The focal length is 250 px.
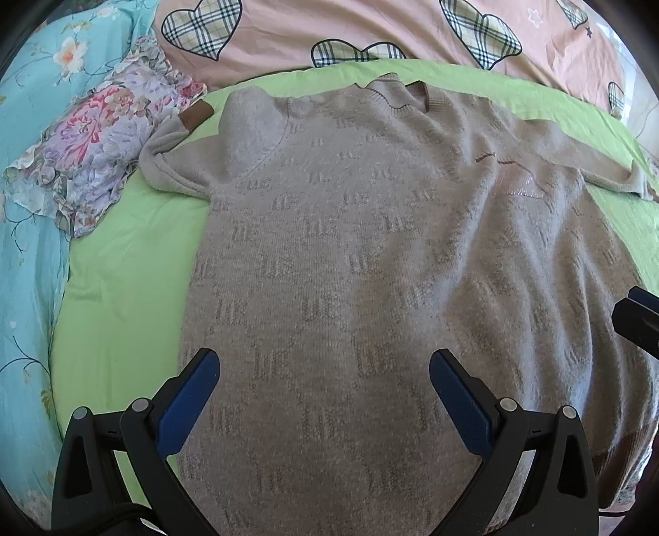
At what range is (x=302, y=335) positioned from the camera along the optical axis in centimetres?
15.7

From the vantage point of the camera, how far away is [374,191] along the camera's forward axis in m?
0.221

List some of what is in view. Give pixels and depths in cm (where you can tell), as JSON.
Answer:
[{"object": "turquoise floral bedcover", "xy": [24, 268]}, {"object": "floral garment", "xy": [98, 152]}, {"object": "green sheet", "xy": [123, 297], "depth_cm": 22.9}, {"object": "beige knit sweater", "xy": [370, 264], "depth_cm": 18.1}]

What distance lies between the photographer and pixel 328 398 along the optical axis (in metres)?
0.130

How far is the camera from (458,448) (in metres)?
0.096

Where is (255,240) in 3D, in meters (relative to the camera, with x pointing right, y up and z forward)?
(-0.062, 0.032, 0.217)

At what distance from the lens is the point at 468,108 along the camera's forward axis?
0.969 feet

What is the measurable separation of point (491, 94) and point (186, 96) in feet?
2.311

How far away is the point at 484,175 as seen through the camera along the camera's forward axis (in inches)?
8.07

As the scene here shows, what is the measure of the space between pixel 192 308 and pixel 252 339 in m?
0.070

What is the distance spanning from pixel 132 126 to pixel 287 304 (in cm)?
52.4

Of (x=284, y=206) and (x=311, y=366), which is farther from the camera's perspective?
(x=284, y=206)

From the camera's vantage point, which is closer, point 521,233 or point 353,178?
point 521,233

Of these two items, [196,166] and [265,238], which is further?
[196,166]

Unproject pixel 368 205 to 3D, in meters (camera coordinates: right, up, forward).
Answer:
(0.037, 0.062, 0.215)

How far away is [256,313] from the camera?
173mm

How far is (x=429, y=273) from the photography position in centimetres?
16.0

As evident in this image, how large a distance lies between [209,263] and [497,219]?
25.2 centimetres
